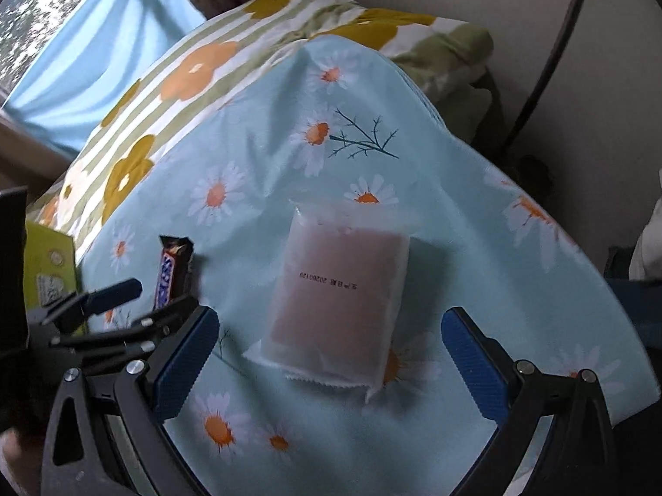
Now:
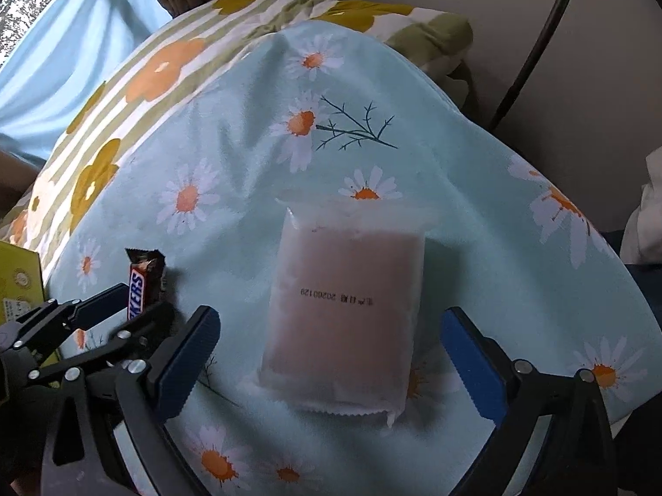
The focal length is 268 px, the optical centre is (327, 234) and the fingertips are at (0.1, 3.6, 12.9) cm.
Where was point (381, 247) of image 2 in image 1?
[368, 242]
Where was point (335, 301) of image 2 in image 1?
[326, 284]
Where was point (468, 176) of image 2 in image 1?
[454, 186]
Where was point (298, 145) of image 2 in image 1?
[313, 153]
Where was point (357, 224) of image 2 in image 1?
[351, 222]
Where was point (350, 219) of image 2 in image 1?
[347, 218]
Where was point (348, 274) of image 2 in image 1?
[338, 262]
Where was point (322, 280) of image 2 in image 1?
[317, 266]
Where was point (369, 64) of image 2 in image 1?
[378, 82]
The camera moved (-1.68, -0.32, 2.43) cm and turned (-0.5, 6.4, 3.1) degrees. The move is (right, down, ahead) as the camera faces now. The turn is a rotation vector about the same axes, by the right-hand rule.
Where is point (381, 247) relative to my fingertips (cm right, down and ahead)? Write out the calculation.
Match in image 1: (368, 242)
Lens distortion: small
With the camera's turn undone = (368, 242) rotated by (0.5, -6.4, -3.1) degrees = (338, 238)
Parallax in x = 338 - 381 = -43 px
Pixels from centre = 338 - 327 = 11 px
Depth = (focal length * move right - pixels from centre * move ahead) / parallax = (268 * (-1.68) - 11 * 2.43) / (-43) = (-450.24 - 26.73) / (-43) = -476.97 / (-43) = 11.1 cm
Right of the camera = (x - centre x) * depth / focal length = (381 - 327) * 11.1 / 268 = 2.2 cm
Down from the camera = (y - centre y) * depth / focal length = (247 - 234) * 11.1 / 268 = 0.5 cm
Offset = (right, down, depth) - fingertips = (2.2, 0.5, 11.1) - (0.1, 3.6, 12.9) = (2.1, -3.1, -1.8) cm
Is that point where the fingertips would close? no
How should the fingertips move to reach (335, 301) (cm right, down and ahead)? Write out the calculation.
Match in image 1: (326, 284)
Lens distortion: small
With the camera's turn undone = (326, 284) rotated by (0.5, -6.4, -3.1) degrees = (299, 283)
Parallax in x = 299 - 335 = -36 px
Pixels from centre = 299 - 327 = -28 px
Depth = (focal length * move right - pixels from centre * move ahead) / parallax = (268 * (-1.68) - (-28) * 2.43) / (-36) = (-450.24 - (-68.04)) / (-36) = -382.2 / (-36) = 10.6 cm
Right of the camera = (x - centre x) * depth / focal length = (335 - 327) * 10.6 / 268 = 0.3 cm
Down from the camera = (y - centre y) * depth / focal length = (301 - 234) * 10.6 / 268 = 2.6 cm
Offset = (right, down, depth) - fingertips = (0.3, 2.6, 10.6) - (0.1, 3.6, 12.9) = (0.2, -1.0, -2.3) cm
Is that point where the fingertips would close? maybe
